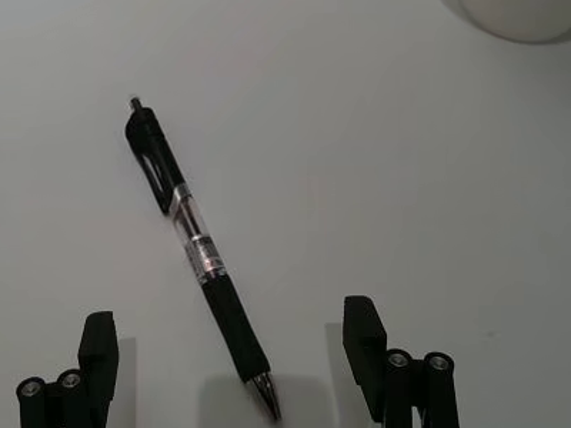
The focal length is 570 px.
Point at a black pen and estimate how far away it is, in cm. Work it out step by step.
Pixel: (191, 238)
Edges: (130, 102), (275, 420)
Apparent size = sqrt((275 - 130)^2 + (420 - 102)^2) = 349 px
Real size: about 14.2 cm
Depth = focal length * real size / apparent size = 570 * 14.2 / 349 = 23.2 cm
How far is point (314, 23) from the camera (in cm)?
28.2
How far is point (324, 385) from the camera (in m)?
0.202
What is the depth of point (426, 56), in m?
0.269
